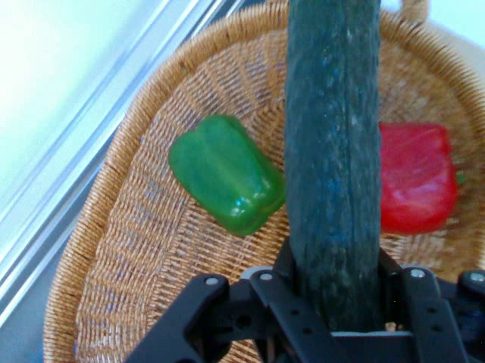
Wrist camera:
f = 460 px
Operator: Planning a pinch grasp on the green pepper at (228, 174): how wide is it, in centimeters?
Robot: 5.9
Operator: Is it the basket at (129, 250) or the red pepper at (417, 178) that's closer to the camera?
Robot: red pepper
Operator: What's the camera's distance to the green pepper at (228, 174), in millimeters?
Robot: 316
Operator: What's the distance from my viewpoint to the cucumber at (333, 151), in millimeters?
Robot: 144
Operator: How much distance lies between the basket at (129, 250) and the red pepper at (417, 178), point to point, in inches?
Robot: 8.6
